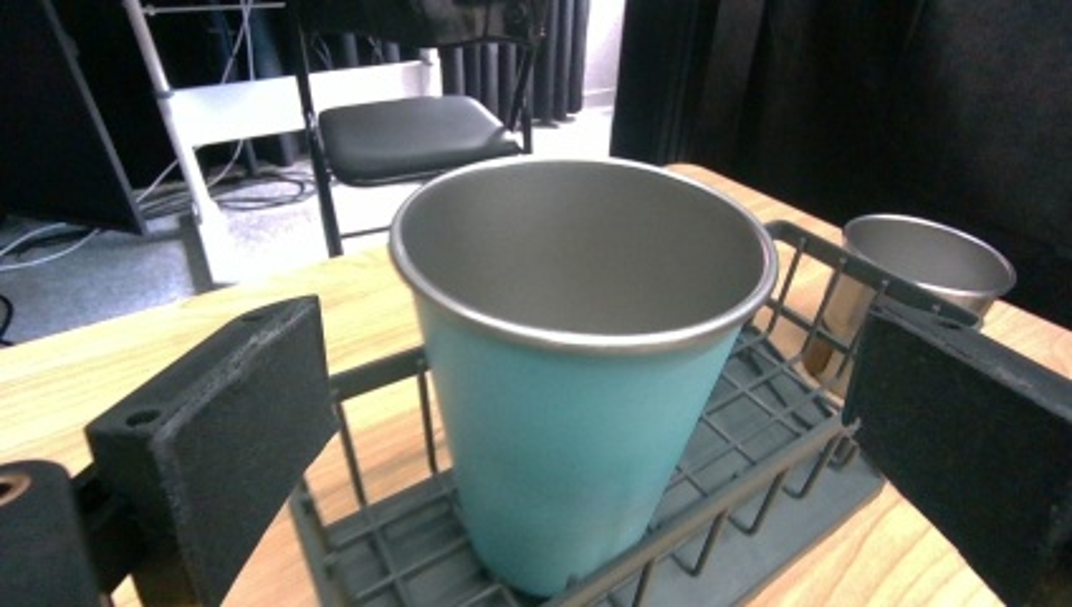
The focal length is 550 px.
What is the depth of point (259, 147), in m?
1.905
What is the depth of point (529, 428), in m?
0.112
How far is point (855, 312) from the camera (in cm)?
27.8
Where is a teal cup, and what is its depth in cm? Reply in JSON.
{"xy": [575, 380], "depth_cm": 10.0}
